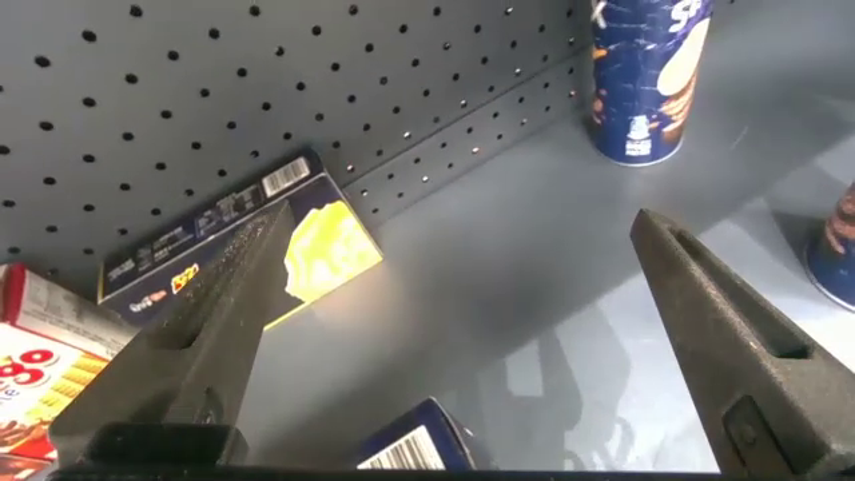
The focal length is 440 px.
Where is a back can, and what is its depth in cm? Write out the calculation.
Position in the image: (647, 80)
Edge pixels: (593, 78), (695, 84)
Span in pixels = √((695 - 593)² + (84 - 78)²) = 102 px
Real span ≈ 6.5 cm
Distance = focal length · real span / span in pixels = 440 · 6.5 / 102 = 28.0 cm
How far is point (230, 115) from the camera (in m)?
0.267
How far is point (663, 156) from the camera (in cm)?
33.9
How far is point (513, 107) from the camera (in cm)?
36.0
